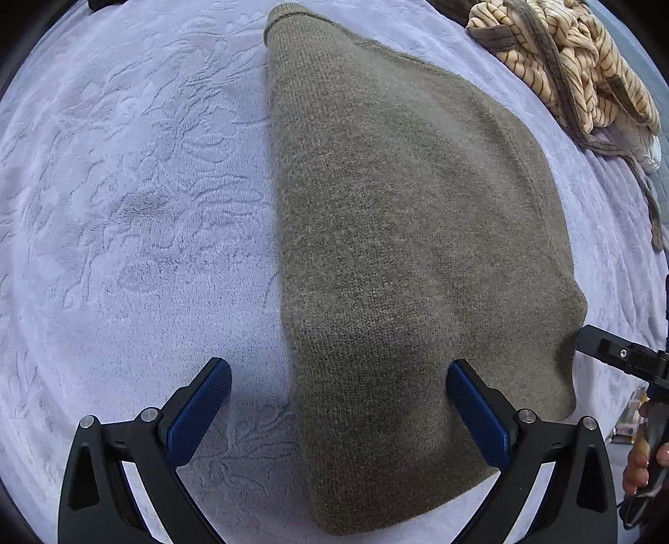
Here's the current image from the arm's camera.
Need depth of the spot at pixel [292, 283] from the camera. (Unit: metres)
0.106 m
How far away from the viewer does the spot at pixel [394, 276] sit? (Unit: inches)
4.2 in
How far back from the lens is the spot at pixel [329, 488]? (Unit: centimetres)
9.0 cm
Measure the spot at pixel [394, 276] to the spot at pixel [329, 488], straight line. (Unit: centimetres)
10.0 cm
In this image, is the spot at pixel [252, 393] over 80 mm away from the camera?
yes
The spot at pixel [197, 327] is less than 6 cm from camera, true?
no
